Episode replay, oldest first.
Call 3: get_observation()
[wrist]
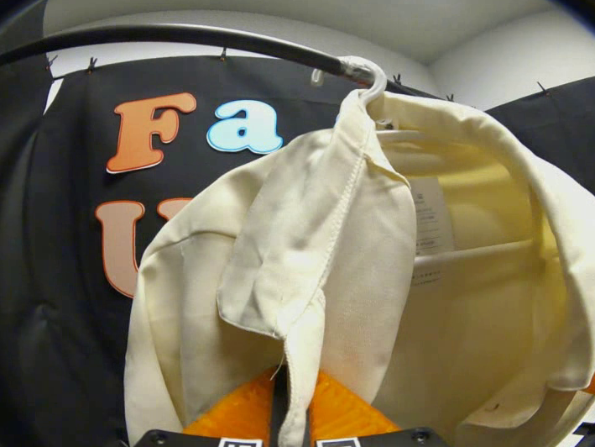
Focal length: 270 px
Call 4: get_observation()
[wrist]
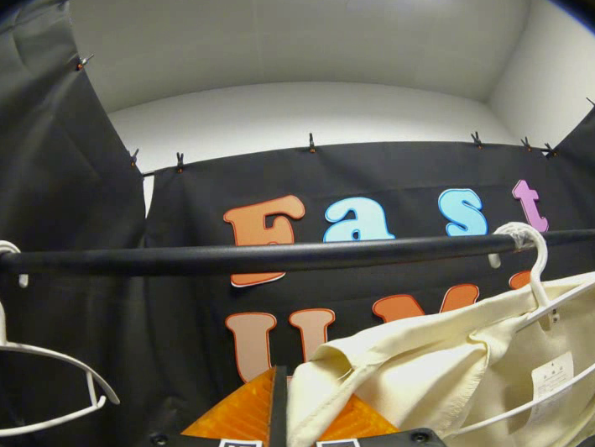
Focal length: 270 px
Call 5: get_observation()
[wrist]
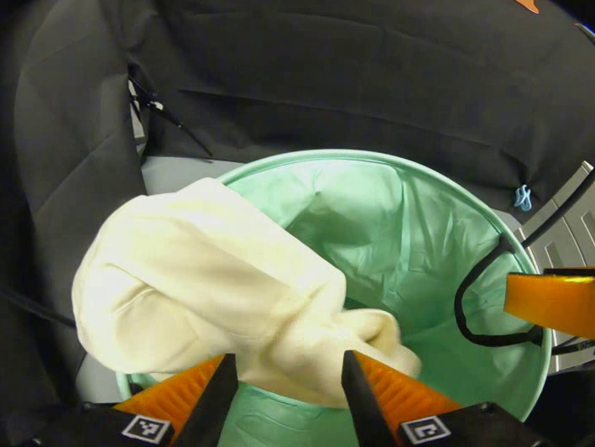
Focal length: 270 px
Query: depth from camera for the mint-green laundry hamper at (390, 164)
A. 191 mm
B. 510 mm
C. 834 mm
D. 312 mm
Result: D.
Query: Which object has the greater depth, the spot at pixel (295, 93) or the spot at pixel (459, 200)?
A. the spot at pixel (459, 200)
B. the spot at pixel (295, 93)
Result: B.
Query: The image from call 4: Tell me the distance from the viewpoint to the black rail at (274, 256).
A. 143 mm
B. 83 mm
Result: A.
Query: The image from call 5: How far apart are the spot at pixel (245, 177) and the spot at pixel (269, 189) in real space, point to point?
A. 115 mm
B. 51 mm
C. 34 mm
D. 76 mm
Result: C.
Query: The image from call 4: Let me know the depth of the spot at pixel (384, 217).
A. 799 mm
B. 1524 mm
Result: A.
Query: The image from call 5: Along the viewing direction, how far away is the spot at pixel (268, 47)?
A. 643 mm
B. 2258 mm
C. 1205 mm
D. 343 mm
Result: A.
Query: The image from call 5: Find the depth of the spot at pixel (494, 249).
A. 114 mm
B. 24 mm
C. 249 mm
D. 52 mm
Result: C.
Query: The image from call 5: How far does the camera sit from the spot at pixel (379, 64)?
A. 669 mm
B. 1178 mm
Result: A.
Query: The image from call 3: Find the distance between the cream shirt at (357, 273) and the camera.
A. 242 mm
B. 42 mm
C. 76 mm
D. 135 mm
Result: D.
